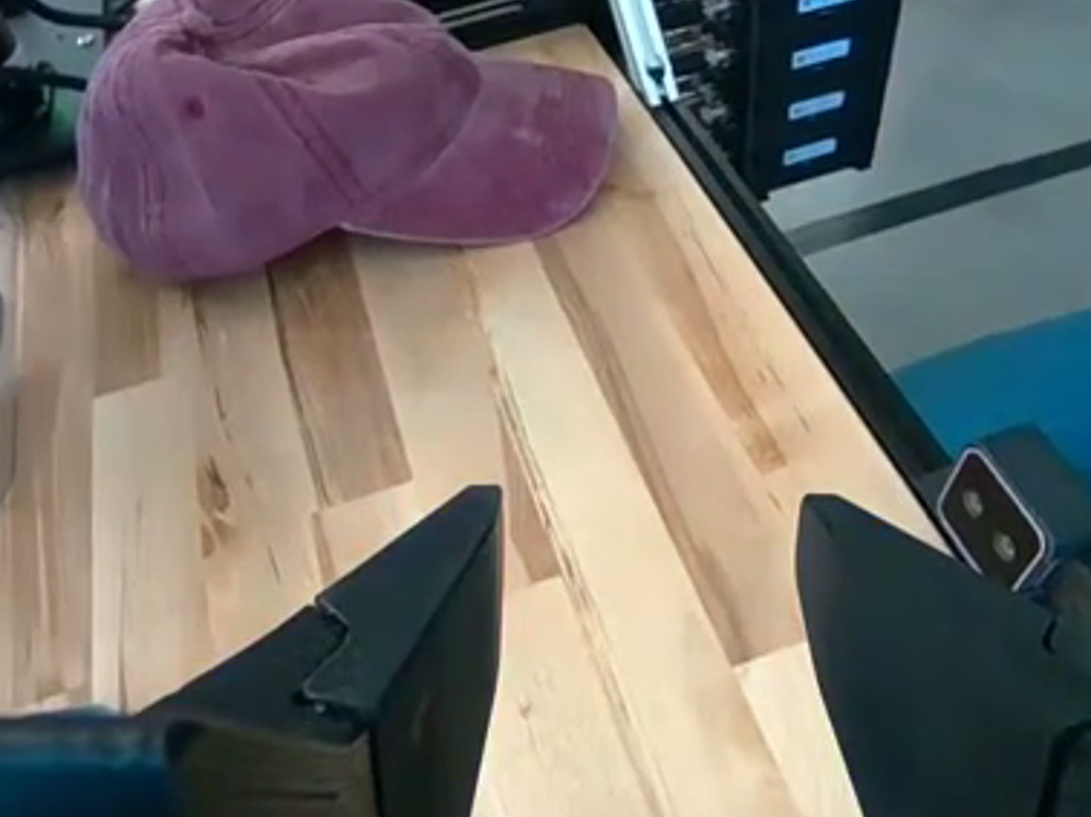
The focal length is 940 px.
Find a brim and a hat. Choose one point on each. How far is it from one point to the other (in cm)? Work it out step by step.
Brim: pixel (512, 180), depth ≈ 47.2 cm
Hat: pixel (295, 114), depth ≈ 43.3 cm
Difference across the image ≈ 10.0 cm
Depth difference = 47.2 − 43.3 = 3.9 cm
Distance = √(difference across the image² + depth difference²) = √(10.0² + 3.9²) = 10.7 cm
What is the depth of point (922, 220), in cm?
162.6
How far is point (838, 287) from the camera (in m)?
1.536
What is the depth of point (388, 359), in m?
0.434
